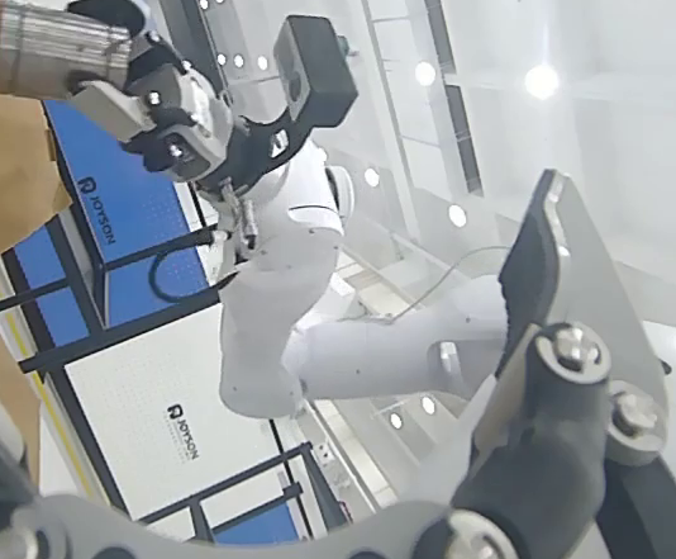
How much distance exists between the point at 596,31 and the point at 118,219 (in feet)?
12.69

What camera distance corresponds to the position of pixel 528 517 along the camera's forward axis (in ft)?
0.24

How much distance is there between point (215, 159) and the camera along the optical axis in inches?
15.44

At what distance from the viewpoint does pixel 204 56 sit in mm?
952

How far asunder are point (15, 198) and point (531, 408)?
467mm

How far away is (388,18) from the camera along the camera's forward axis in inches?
245.07

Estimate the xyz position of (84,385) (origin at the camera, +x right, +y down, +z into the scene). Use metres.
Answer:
(-1.350, 0.580, 3.241)

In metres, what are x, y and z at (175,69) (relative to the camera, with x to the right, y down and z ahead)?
(-0.106, -0.137, 0.375)

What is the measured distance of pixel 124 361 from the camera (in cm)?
328.3

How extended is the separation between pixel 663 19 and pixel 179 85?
4.85 metres

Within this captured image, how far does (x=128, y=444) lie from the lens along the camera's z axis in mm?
3433

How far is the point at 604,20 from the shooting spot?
4564mm

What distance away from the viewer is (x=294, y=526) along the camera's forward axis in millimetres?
3923

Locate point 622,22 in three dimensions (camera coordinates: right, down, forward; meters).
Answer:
(2.105, -1.869, 4.459)

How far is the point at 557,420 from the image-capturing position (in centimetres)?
8.4
